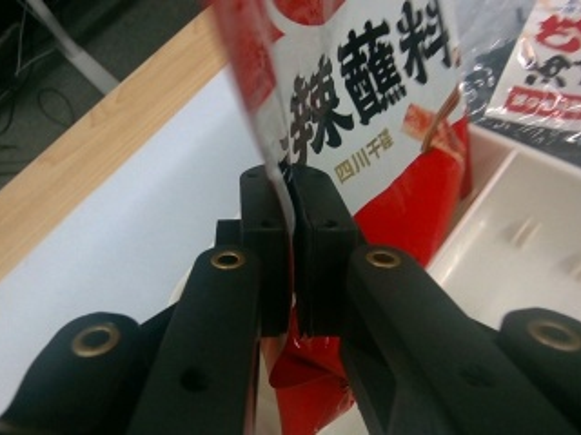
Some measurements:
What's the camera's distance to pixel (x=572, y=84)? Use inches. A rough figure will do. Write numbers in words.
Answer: eight inches
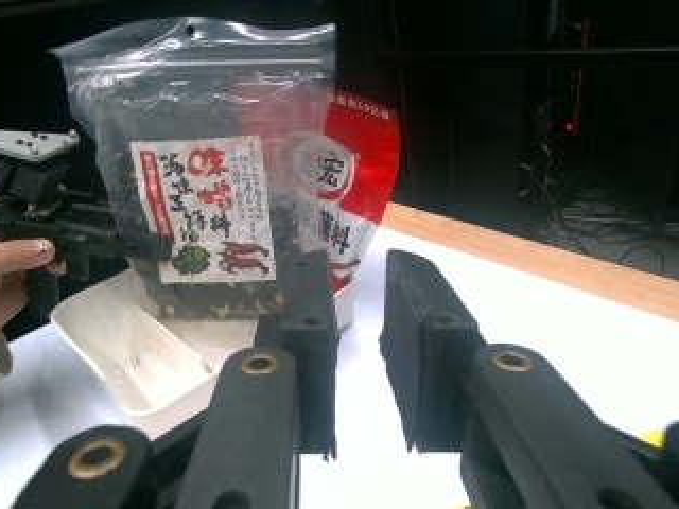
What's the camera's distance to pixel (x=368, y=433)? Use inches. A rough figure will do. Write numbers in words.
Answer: thirteen inches
